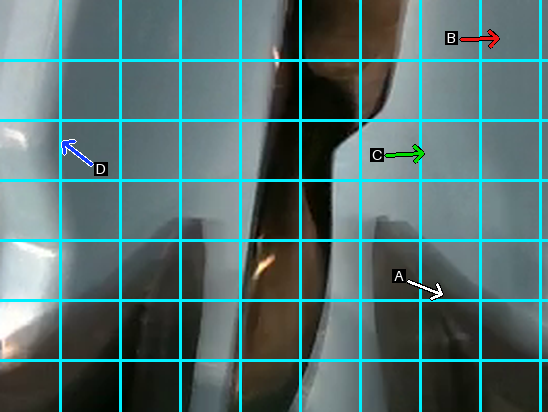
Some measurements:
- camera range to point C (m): 0.216
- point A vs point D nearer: point A
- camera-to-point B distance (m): 0.203
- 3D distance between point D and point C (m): 0.093
